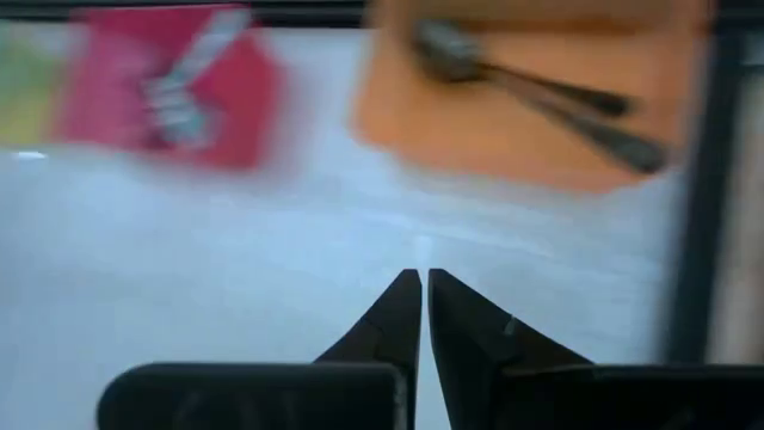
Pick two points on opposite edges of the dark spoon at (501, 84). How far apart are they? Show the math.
True size ≈ 19.4 cm
Edges: (414, 34), (652, 171)
Apparent size = √((652 − 414)² + (171 − 34)²) = 275 px
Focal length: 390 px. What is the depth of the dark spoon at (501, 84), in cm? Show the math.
Distance = focal length × true size ÷ apparent size = 390 × 19.4 ÷ 275 = 27.5 cm
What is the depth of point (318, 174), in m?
0.329
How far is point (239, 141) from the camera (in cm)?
31.9
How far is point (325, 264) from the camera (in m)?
0.314
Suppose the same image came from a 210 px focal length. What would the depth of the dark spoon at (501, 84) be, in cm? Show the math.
Distance = focal length × true size ÷ apparent size = 210 × 19.4 ÷ 275 = 14.8 cm
